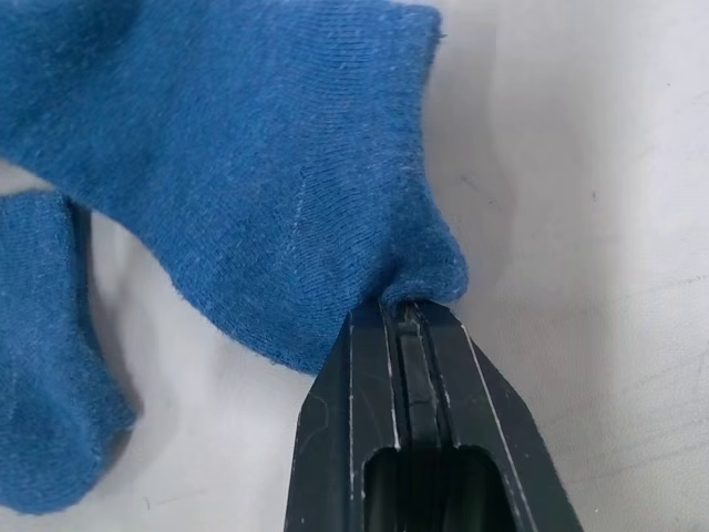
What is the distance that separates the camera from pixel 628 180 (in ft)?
0.31

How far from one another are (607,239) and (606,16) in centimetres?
5.3

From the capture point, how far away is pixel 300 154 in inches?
3.68

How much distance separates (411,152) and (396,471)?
0.06 meters

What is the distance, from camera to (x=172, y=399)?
117mm

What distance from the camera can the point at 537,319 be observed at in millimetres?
93

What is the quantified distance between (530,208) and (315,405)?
0.214 ft

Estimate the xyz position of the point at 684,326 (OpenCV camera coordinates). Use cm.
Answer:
(6.7, 1.2, 8.6)

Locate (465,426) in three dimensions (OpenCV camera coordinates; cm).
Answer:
(1.6, 2.2, 5.9)

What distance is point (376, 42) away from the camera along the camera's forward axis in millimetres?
87

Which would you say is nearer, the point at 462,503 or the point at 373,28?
the point at 462,503

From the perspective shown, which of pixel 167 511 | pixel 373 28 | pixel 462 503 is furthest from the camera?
pixel 167 511

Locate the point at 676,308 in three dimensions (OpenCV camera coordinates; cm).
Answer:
(6.6, 0.9, 8.7)

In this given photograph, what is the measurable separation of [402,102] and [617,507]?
3.53 inches

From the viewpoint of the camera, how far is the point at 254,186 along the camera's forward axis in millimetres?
96

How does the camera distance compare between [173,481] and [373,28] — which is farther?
[173,481]

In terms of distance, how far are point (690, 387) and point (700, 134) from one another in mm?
52

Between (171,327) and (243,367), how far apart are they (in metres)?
0.03

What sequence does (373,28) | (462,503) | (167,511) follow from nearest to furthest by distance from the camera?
1. (462,503)
2. (373,28)
3. (167,511)

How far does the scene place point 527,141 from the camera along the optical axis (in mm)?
99

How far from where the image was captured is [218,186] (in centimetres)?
9.9

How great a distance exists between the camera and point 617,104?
9.6 cm

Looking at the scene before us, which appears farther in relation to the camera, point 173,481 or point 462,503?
point 173,481
